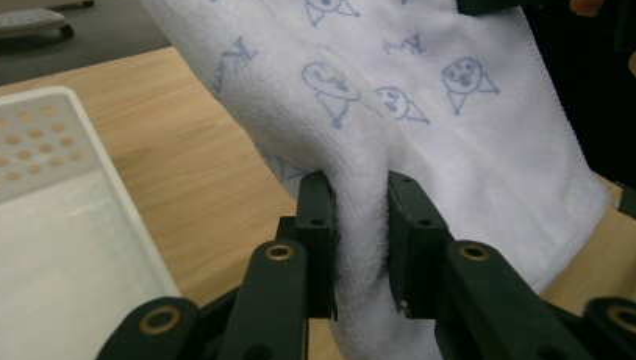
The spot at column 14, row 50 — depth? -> 142.2 cm.
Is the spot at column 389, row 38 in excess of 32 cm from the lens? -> No.
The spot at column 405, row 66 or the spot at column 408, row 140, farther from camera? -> The spot at column 405, row 66.
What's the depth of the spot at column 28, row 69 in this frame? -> 134.5 cm.
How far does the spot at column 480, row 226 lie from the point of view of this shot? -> 12.8 cm.
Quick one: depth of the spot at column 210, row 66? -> 9.3 cm.
